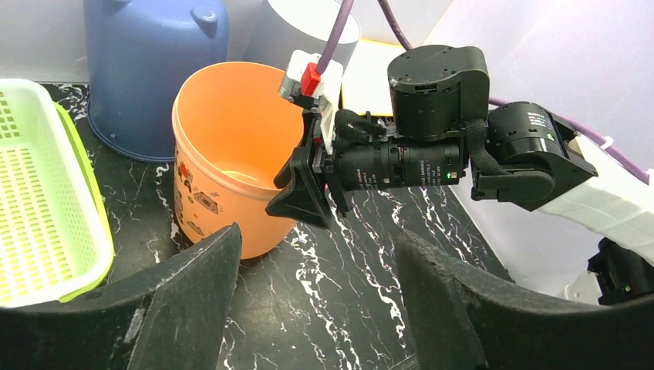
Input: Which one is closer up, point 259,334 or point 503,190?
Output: Point 503,190.
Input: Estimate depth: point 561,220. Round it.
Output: 74 cm.
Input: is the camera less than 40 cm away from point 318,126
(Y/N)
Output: Y.
